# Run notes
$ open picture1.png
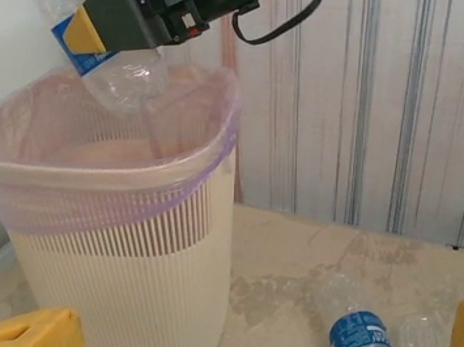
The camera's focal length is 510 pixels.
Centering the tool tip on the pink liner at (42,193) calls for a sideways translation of 18.9cm left.
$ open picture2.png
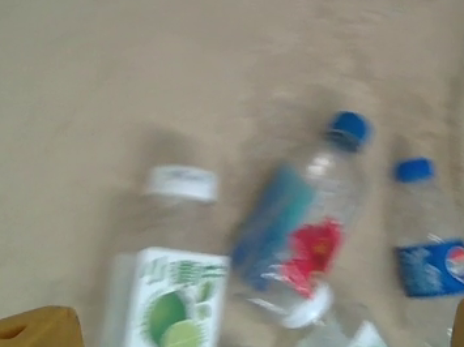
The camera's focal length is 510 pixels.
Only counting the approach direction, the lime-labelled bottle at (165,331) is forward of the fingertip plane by 12.9cm.
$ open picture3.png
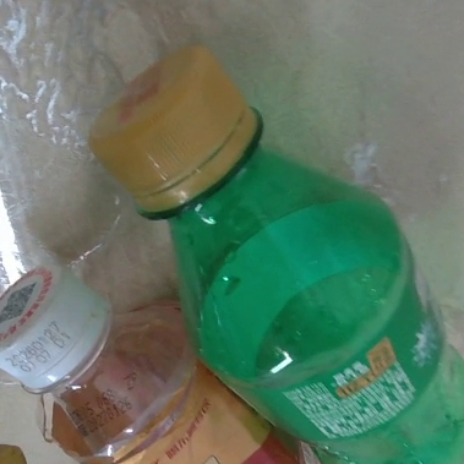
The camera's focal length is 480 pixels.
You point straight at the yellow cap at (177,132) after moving 1.1cm left and 6.0cm up.
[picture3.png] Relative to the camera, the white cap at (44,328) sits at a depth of 11.5cm.
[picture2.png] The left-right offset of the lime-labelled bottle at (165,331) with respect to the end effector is 5.2cm left.
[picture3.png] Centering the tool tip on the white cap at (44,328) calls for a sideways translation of 4.8cm left.
